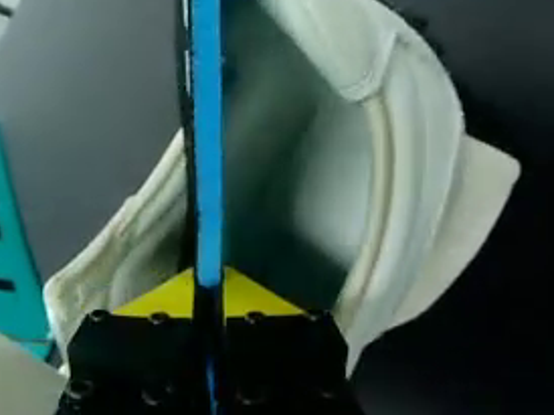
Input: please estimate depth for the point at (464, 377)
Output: About 5.8 in.
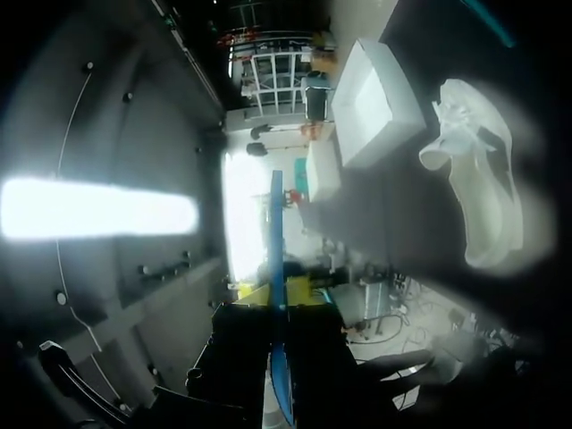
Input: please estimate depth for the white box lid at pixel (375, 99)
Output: About 18.4 in.
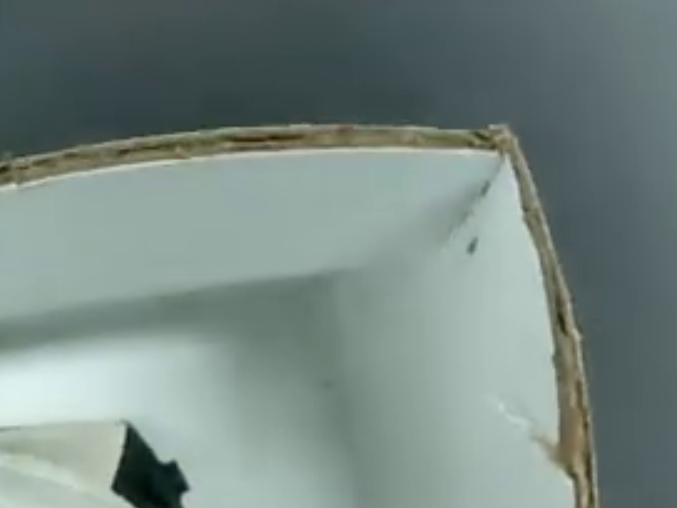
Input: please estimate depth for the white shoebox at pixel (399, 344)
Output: About 5.0 in.
